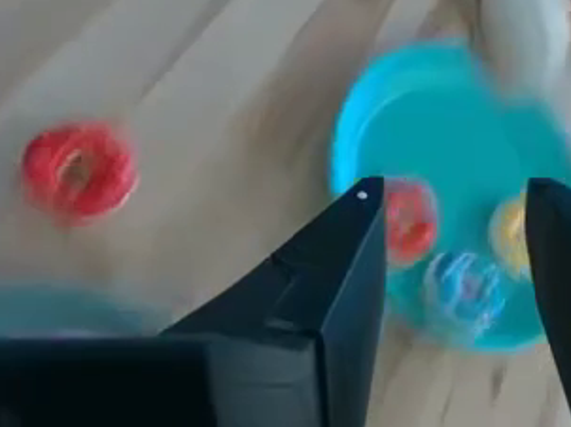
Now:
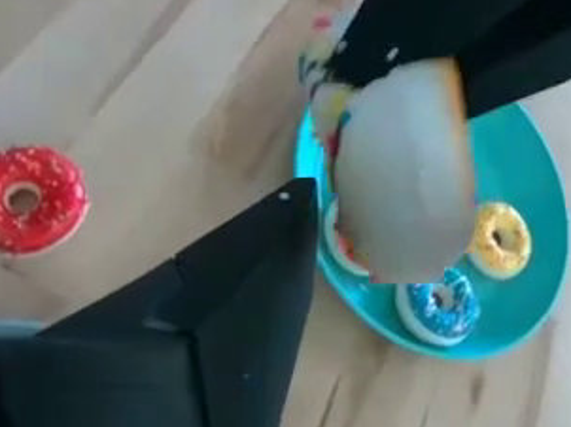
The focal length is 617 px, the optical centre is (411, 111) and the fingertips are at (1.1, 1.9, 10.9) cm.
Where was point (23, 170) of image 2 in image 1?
[82, 141]
